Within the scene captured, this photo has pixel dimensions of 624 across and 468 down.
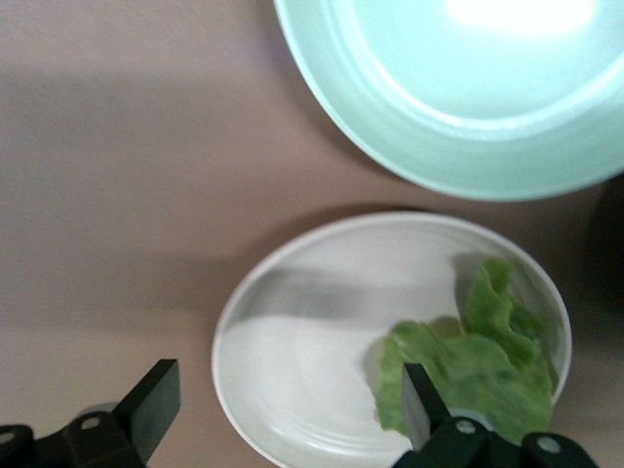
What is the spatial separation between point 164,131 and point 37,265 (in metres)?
0.112

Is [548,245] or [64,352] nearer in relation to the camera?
[548,245]

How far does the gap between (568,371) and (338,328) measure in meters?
0.152

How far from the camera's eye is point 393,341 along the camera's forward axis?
0.729 ft

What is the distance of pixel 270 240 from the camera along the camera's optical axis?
0.204 metres

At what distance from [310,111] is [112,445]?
147 millimetres

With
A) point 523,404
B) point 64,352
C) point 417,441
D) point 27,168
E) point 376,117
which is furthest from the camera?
point 64,352

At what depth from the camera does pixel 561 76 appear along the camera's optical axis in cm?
16.3

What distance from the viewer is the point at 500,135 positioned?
0.170 meters

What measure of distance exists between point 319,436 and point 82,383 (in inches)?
6.33

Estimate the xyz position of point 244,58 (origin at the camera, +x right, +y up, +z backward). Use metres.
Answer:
(-0.032, 0.081, -0.168)

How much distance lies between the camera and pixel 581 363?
23.5cm

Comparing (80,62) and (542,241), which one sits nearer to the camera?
(80,62)

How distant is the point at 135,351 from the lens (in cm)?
23.6

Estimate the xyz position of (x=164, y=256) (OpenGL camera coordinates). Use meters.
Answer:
(-0.084, -0.010, -0.209)

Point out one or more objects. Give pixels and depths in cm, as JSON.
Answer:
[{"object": "green lettuce", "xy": [487, 362], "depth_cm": 20.3}, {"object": "pale beige plate", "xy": [312, 341], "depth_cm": 22.6}]

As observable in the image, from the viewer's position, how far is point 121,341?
233 millimetres

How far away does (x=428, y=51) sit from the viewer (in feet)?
0.523
